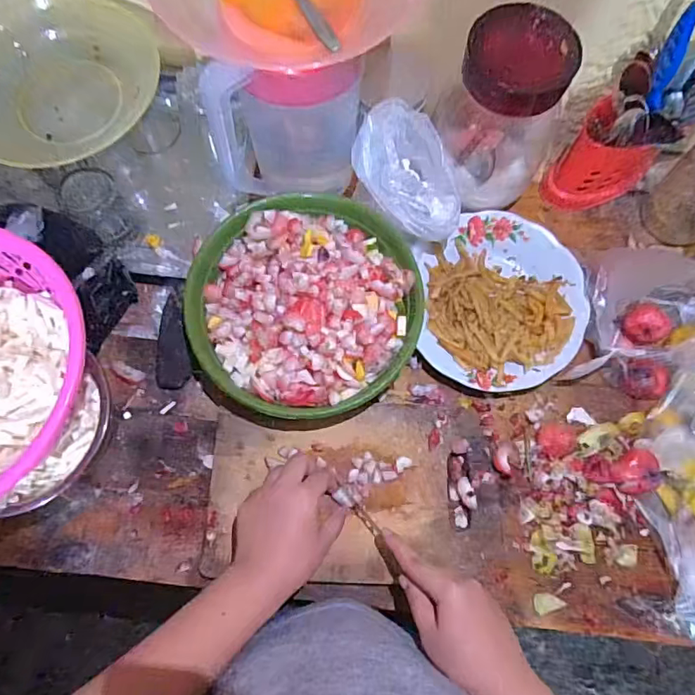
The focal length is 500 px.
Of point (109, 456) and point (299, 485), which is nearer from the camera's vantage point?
point (299, 485)

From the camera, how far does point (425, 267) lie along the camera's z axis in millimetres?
594

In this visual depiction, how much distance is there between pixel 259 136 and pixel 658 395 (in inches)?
21.40

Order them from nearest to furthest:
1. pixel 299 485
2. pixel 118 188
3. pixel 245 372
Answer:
pixel 299 485
pixel 245 372
pixel 118 188

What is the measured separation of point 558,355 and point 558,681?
0.980 m

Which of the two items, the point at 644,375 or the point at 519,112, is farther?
the point at 644,375

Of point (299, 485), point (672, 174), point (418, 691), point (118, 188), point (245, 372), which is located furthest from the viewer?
point (672, 174)

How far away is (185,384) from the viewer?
0.572m

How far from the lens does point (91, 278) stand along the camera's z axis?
54.4 centimetres

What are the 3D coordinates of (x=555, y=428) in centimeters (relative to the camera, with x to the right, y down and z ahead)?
(22.8, 8.9, 55.2)

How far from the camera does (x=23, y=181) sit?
25.93 inches

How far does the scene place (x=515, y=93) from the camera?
0.483 meters

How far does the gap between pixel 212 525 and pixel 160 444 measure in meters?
0.109

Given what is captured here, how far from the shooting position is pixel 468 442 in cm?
53.6

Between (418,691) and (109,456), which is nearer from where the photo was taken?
(418,691)

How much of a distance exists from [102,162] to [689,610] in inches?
31.92

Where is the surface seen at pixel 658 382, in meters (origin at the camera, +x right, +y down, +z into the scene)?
(0.342, 0.038, 0.551)

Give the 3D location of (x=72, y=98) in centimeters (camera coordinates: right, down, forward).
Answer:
(-31.6, -28.7, 57.7)

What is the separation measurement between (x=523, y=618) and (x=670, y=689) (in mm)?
1017

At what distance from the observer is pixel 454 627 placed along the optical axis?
0.396m

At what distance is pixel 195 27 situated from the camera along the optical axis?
0.419 meters

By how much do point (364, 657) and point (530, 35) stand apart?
0.551 meters

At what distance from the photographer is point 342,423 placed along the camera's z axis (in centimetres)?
54.5
